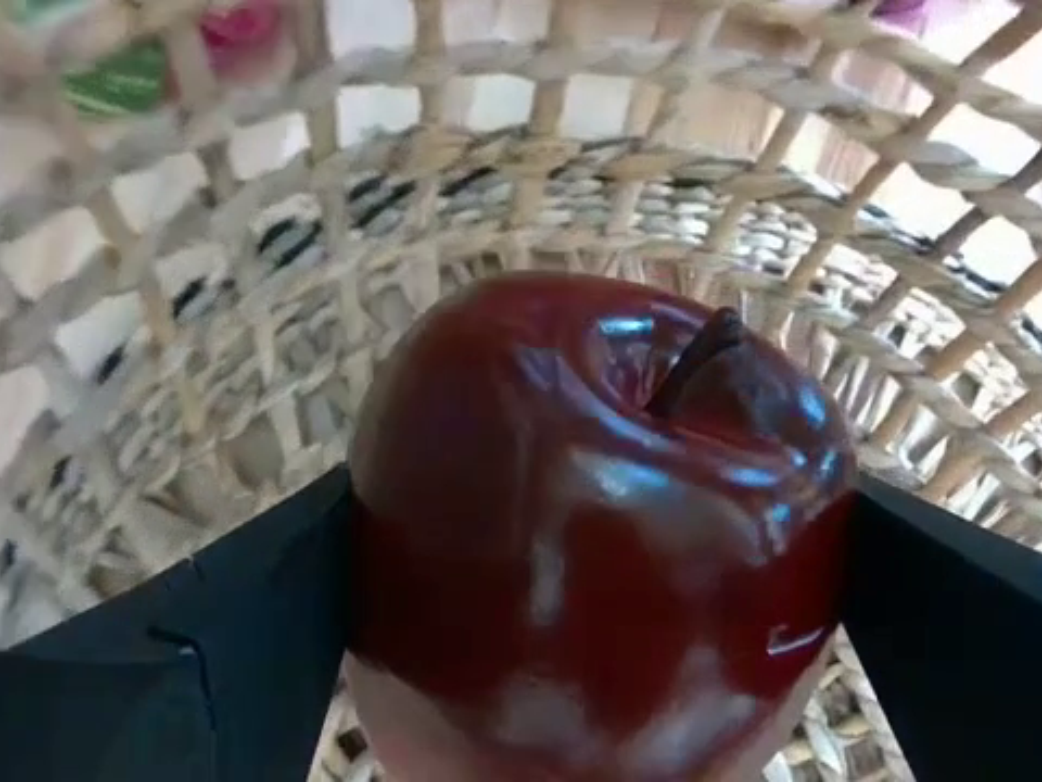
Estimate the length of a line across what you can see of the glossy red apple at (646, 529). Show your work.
Physical size ≈ 6.1 cm
Endpoints: (355, 524), (844, 534)
Size in pixels = √((844 − 355)² + (534 − 524)²) = 489 px
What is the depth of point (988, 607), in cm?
6.9
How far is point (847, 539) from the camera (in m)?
0.09
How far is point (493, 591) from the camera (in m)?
0.08
